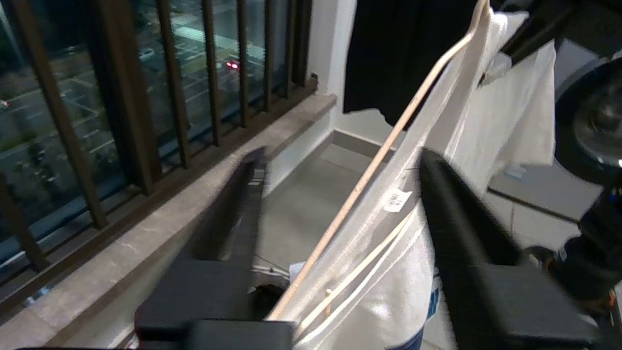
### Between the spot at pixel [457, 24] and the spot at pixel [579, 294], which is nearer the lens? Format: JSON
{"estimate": "spot at pixel [579, 294]"}

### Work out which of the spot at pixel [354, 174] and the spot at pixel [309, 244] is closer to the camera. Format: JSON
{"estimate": "spot at pixel [309, 244]"}

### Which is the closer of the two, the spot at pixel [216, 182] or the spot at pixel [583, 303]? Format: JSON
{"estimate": "spot at pixel [583, 303]"}

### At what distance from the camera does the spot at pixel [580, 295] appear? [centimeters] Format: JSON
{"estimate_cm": 55.2}

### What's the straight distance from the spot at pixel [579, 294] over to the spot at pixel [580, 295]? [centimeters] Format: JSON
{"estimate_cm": 0.3}

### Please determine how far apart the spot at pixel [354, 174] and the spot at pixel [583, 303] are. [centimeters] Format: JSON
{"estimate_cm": 101.5}

